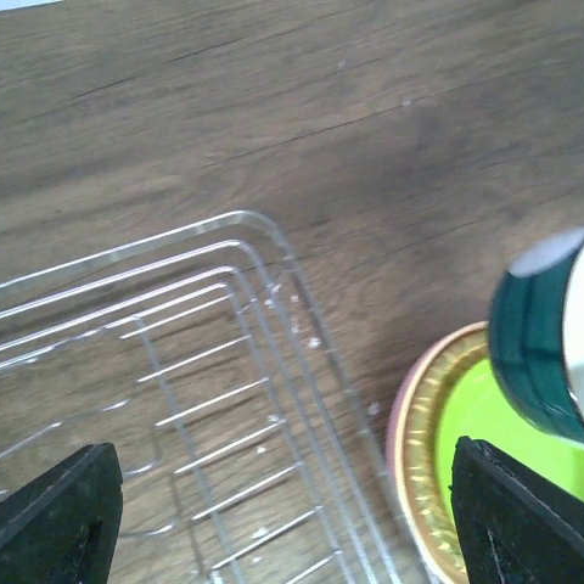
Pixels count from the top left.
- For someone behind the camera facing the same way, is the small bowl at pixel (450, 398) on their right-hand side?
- yes
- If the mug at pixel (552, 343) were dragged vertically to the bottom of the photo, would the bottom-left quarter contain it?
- no
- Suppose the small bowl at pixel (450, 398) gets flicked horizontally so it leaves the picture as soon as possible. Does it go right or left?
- right
